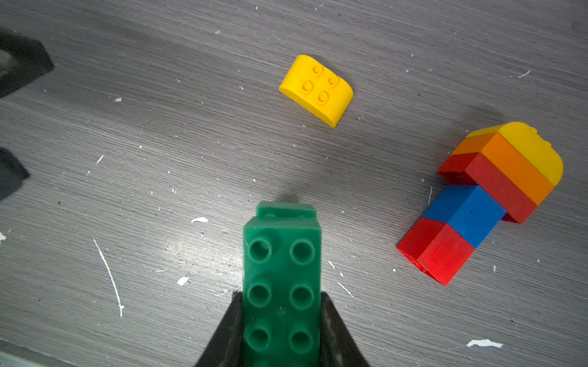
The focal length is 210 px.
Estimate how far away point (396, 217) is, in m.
0.196
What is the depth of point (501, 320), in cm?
19.9
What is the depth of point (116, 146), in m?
0.200
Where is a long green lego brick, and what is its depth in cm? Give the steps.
Location: (282, 232)
Endpoints: (243, 283), (319, 284)
Span in the image = sqrt((319 - 243)^2 + (284 - 283)^2) = 76 px
Actual span ≈ 3.0 cm
Distance = focal length * actual span / span in the image = 210 * 3.0 / 76 = 8.3 cm
